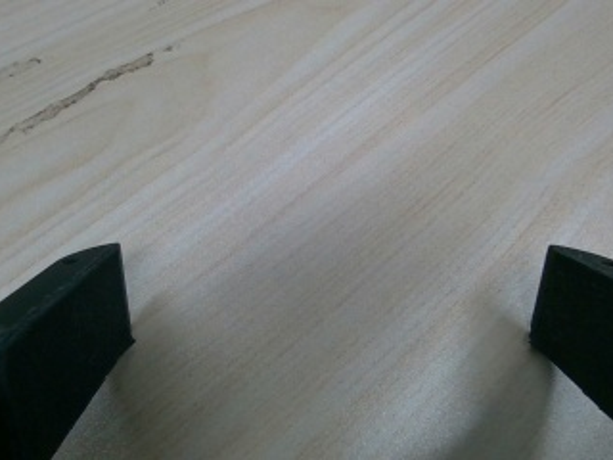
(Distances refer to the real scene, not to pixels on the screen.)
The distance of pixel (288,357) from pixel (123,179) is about 6.8 cm.
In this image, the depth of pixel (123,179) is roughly 11.7 cm.
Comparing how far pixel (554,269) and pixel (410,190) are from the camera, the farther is pixel (410,190).
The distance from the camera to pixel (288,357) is 9.7 cm.
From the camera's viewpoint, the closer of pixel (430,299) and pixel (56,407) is pixel (56,407).
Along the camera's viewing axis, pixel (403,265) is 10.8 cm out.
